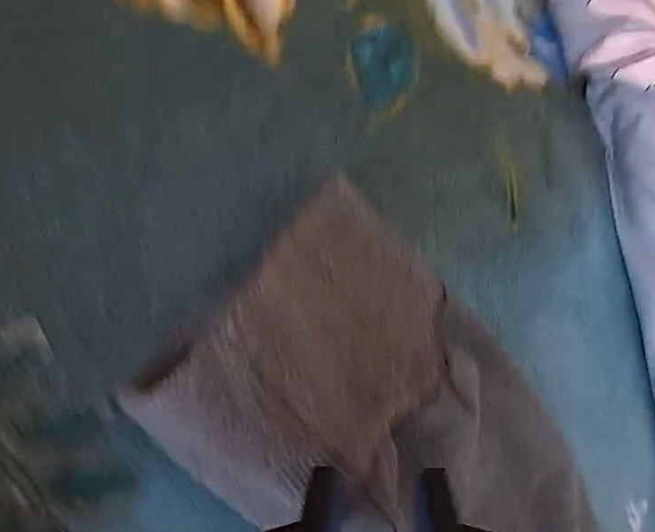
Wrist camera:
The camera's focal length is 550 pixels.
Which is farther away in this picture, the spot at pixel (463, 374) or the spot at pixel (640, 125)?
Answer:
The spot at pixel (640, 125) is farther.
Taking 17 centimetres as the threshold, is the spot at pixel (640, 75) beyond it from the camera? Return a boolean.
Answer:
True
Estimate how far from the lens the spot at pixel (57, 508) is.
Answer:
Approximately 11.0 centimetres.
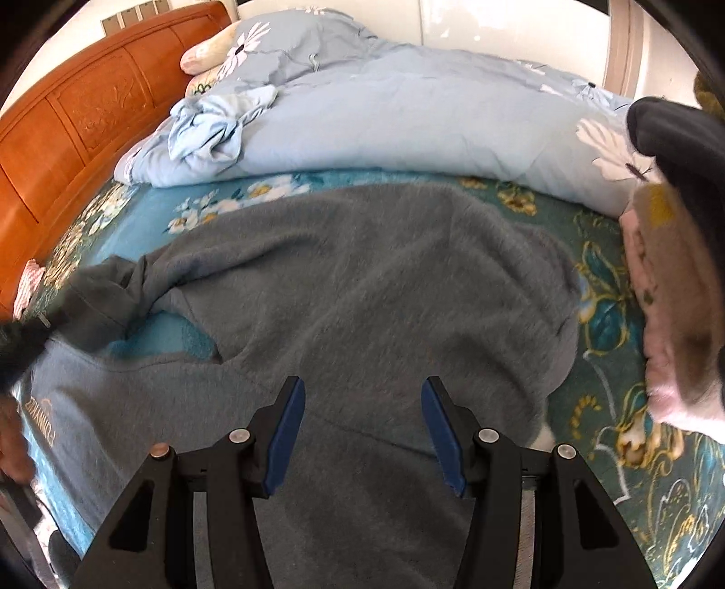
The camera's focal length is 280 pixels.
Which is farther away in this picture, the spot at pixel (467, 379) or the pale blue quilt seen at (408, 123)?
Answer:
The pale blue quilt seen at (408, 123) is farther.
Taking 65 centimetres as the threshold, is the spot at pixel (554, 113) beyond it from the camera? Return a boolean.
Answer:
False
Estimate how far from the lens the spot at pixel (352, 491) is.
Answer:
Approximately 12.0 centimetres.
